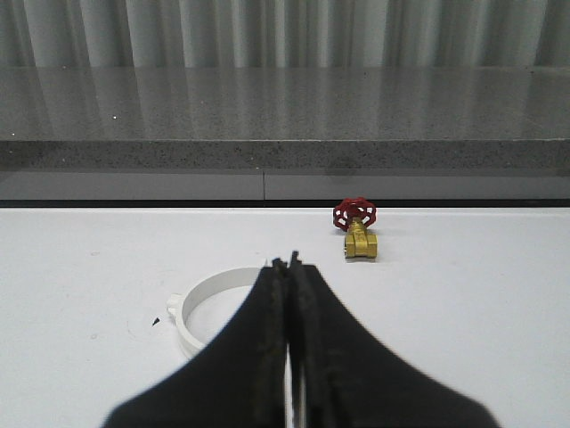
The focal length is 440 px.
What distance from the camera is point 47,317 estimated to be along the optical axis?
0.40m

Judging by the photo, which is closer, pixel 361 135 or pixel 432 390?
pixel 432 390

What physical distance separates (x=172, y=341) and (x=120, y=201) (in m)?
0.30

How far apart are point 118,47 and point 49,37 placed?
0.17m

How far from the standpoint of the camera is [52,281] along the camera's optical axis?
0.45 meters

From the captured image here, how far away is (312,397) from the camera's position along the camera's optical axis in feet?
0.23

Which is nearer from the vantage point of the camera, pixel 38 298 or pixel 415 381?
pixel 415 381

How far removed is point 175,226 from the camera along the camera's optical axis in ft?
1.82

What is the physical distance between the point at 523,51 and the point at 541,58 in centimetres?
5.3

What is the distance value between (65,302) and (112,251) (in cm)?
9.4

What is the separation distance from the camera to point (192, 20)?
41.69 inches

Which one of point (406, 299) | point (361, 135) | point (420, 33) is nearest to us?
point (406, 299)

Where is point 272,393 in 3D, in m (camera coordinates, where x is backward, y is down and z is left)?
(-0.066, 0.030, 0.002)

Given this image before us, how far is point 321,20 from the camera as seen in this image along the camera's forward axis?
1.03 meters

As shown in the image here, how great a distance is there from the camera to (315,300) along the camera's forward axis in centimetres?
9.8

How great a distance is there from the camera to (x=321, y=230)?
54.5 cm

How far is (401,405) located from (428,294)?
0.39 metres

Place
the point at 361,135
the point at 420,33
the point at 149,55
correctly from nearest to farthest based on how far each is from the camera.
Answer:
the point at 361,135
the point at 420,33
the point at 149,55

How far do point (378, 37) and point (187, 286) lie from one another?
2.696ft

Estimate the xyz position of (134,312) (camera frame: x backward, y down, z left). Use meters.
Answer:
(-0.407, 0.109, 0.140)

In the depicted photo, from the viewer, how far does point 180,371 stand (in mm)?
70

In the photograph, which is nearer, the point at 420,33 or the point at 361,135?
the point at 361,135

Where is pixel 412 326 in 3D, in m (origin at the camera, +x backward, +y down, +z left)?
(-0.386, 0.116, -0.112)
